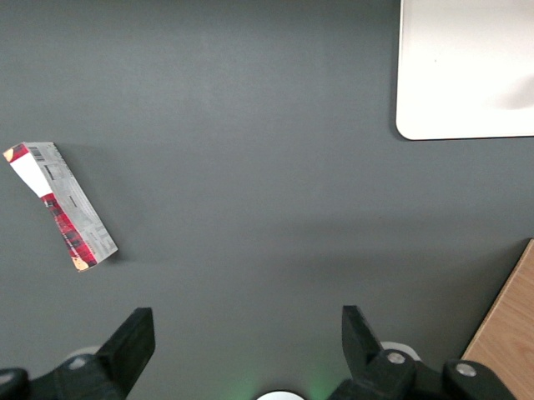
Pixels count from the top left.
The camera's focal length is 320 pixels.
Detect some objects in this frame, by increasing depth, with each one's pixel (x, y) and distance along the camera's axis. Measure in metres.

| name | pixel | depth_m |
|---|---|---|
| white tray | [465, 69] | 0.565 |
| brown wooden board | [504, 342] | 0.591 |

